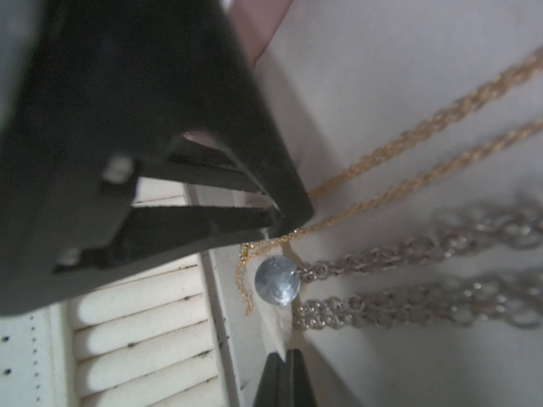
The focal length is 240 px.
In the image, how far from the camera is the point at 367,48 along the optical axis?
7.6cm

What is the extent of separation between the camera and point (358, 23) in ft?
0.250

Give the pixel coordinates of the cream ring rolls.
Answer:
[142,324]

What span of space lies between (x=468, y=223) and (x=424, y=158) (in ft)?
0.062

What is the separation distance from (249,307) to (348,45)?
4.25 inches

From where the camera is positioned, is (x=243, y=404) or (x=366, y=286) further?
(x=243, y=404)

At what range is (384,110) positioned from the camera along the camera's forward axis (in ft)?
0.243

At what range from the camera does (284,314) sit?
0.098 m

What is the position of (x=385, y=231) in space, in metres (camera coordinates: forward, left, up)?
(0.076, -0.036, -0.009)

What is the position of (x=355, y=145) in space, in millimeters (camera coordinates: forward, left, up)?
(83, -29, 18)

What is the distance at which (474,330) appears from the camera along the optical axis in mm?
57

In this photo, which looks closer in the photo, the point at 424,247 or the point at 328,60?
the point at 424,247

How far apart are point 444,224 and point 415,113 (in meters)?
0.029

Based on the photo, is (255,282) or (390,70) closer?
(390,70)

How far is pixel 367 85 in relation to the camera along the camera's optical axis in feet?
0.255

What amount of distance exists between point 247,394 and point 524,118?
134 millimetres

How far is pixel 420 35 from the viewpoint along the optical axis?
6.4 cm

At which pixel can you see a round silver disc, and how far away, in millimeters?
(277, 281), 94 millimeters

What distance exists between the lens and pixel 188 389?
0.128 metres
